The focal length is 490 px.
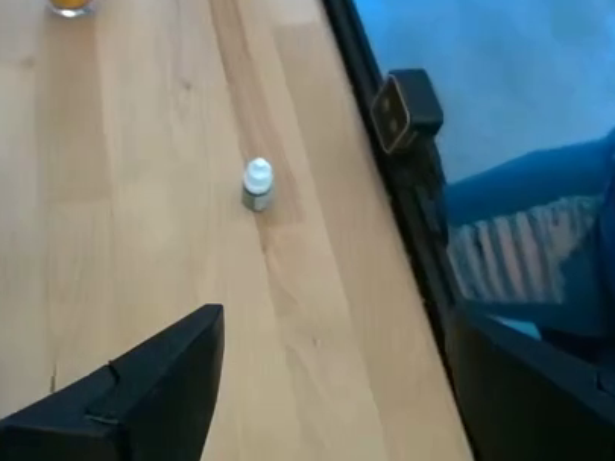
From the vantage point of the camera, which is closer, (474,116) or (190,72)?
(190,72)

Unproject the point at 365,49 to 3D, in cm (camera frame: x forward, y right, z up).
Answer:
(40.7, 4.7, 14.8)

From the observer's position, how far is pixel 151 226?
0.32 meters

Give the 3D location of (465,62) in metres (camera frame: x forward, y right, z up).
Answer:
(1.562, 0.491, 0.524)

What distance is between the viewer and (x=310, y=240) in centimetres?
33.6

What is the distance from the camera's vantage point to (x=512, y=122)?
148.9 cm

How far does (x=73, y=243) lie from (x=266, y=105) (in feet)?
0.57

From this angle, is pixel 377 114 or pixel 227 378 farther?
pixel 377 114

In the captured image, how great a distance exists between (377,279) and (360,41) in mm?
205

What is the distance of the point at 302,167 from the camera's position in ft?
1.18

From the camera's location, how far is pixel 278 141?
0.37 metres

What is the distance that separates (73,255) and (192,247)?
0.07 m

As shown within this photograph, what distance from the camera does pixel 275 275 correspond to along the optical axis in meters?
0.32

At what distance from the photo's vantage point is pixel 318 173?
35.9cm

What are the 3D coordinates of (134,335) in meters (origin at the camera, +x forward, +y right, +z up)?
(0.294, -0.106, -0.064)

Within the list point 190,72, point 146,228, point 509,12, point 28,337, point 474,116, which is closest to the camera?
point 28,337

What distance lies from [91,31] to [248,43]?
0.12 m

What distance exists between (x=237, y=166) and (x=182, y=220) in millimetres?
57

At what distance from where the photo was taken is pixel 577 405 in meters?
0.07

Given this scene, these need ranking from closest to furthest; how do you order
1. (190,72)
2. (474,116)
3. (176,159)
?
(176,159) < (190,72) < (474,116)

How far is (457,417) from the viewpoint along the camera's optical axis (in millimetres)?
301

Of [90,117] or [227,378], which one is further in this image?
[90,117]

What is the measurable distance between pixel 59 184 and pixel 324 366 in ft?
0.70
